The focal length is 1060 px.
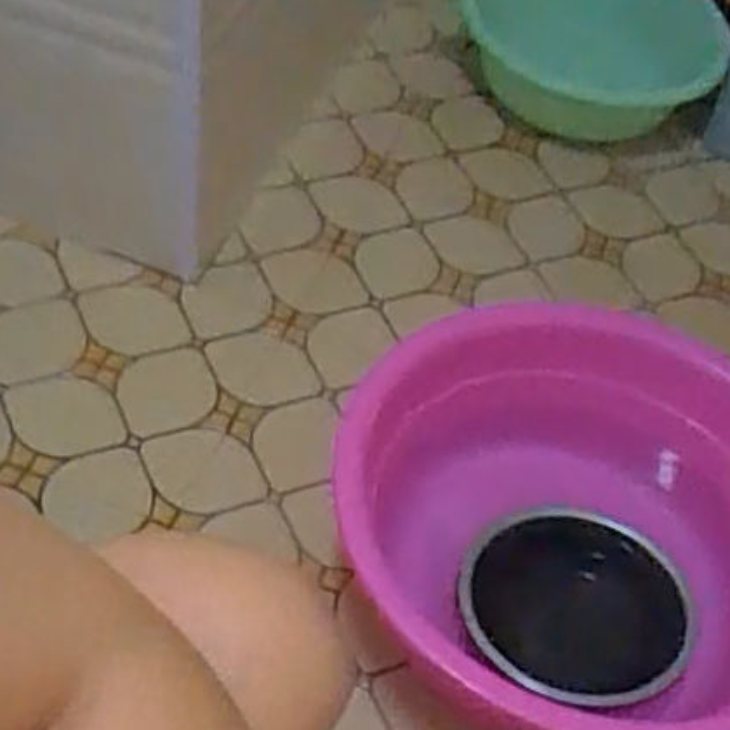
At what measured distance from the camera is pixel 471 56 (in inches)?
59.62

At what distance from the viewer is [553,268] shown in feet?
4.24

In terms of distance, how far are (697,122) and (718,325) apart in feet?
0.92

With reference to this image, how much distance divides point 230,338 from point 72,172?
0.829 ft

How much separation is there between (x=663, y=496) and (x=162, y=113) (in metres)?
0.65

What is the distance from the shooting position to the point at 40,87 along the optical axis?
1.16 m

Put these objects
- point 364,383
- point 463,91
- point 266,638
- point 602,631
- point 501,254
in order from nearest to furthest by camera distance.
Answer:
point 266,638 → point 602,631 → point 364,383 → point 501,254 → point 463,91

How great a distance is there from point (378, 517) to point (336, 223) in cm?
47.9

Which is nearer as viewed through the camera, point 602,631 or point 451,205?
point 602,631

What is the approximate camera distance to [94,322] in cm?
114.7

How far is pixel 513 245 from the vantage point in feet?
4.36

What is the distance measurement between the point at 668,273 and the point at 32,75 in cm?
73.9

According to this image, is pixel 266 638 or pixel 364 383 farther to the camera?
pixel 364 383

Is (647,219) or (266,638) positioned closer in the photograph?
(266,638)

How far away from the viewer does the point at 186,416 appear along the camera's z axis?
3.574 feet

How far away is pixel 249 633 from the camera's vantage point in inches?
16.80

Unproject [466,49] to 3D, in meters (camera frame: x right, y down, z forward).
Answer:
(0.141, -0.423, 1.532)

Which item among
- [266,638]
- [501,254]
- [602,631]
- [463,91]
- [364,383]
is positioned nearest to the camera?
[266,638]

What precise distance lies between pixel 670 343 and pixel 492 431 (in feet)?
0.62

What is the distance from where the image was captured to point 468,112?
4.695 feet

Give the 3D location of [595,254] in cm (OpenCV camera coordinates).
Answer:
(27.6, -12.7, 129.8)

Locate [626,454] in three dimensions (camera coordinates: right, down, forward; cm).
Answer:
(26.1, 9.0, 105.0)

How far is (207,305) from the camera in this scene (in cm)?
119.9
